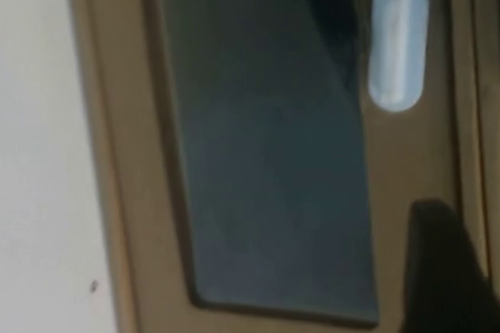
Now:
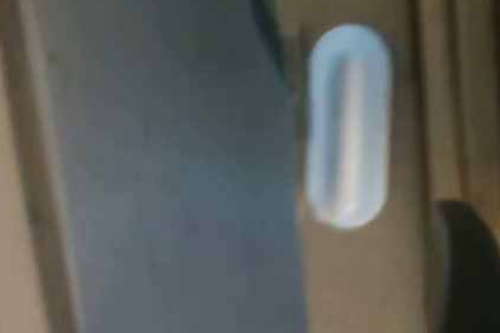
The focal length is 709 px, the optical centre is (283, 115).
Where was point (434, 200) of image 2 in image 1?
[456, 92]
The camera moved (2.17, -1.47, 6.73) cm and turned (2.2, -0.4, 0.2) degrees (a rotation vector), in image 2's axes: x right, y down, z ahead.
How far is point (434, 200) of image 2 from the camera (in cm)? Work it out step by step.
Match in image 1: (456, 92)
Lens distortion: small
Corrected for the turn = (456, 92) rotated by (-2.2, 0.4, -0.2) degrees = (461, 119)
Shift in y = 119 − 200 = -81 px
Pixels from centre = 119 − 115 = 4 px
Depth = (focal length × move down − pixels from centre × move ahead) / shift = (709 × (-1.47) − 4 × 6.73) / (-81) = (-1042.23 − 26.92) / (-81) = -1069.15 / (-81) = 13.2 cm
